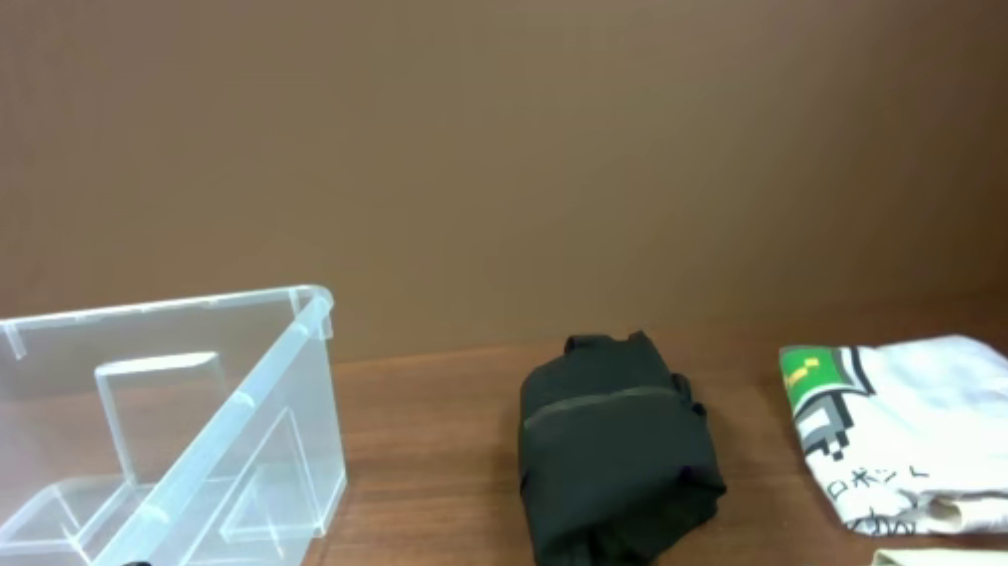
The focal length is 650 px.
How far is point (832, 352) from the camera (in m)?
0.465
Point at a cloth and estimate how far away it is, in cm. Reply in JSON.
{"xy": [621, 478], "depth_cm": 32.0}
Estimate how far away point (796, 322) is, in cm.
59.2
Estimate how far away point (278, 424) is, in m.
0.342
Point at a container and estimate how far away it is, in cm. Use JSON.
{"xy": [117, 434], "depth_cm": 46.7}
